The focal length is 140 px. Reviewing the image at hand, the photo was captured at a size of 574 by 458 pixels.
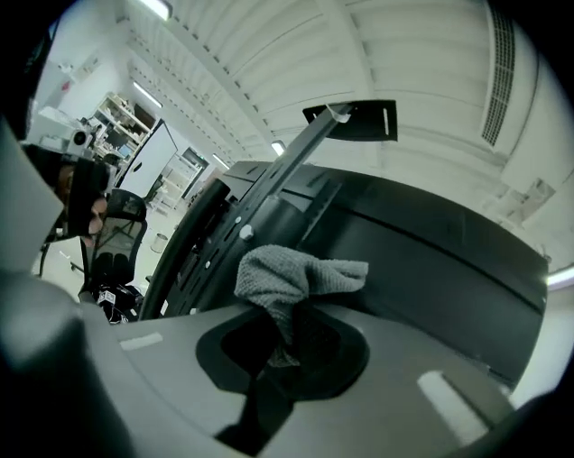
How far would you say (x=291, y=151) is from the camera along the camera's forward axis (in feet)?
0.746

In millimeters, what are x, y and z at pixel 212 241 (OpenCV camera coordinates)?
(-138, 23, 233)

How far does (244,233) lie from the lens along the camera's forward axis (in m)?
0.106

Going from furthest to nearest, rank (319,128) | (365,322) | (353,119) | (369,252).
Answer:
(353,119)
(319,128)
(369,252)
(365,322)

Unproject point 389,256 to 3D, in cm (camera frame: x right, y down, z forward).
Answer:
(14.4, 3.9, 16.3)

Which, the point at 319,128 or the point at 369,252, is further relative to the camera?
the point at 319,128

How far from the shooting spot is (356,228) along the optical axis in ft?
0.680

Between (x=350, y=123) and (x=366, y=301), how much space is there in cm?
40.0

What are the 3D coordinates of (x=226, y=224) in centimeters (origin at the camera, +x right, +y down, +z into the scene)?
(-10.6, -0.9, 22.8)

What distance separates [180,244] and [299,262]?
272 mm

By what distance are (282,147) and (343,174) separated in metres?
1.684

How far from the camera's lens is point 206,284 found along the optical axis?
184 millimetres

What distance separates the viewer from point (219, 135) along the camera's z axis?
2.803 meters

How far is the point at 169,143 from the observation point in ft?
3.834

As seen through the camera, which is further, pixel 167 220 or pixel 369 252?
pixel 167 220

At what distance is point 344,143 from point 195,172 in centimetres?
457.9

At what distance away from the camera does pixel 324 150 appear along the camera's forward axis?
1741 millimetres

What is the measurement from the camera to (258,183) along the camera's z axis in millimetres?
232

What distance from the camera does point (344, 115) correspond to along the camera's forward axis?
21.5 centimetres

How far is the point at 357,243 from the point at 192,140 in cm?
543.4

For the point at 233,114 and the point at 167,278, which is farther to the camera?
the point at 233,114

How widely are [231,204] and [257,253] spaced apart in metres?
0.208

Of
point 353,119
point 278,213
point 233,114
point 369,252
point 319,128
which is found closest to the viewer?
point 278,213
